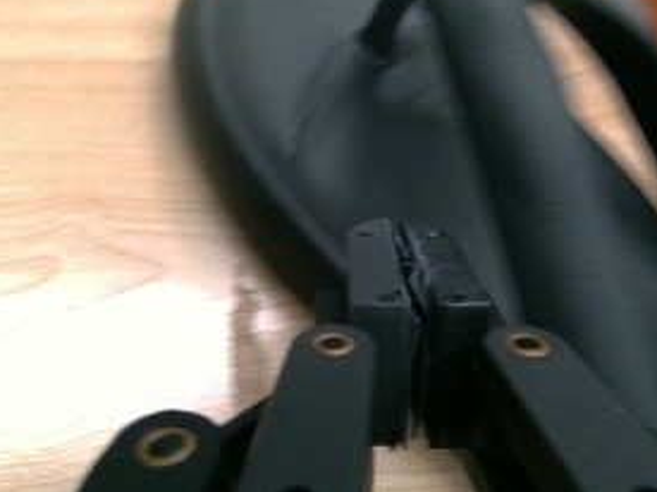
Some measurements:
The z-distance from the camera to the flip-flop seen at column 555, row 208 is 9.5 centimeters.
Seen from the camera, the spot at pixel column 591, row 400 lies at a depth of 5.9 centimeters.
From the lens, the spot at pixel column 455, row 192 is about 16.6 centimeters away.
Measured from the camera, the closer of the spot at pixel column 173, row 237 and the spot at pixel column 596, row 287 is the spot at pixel column 596, row 287.
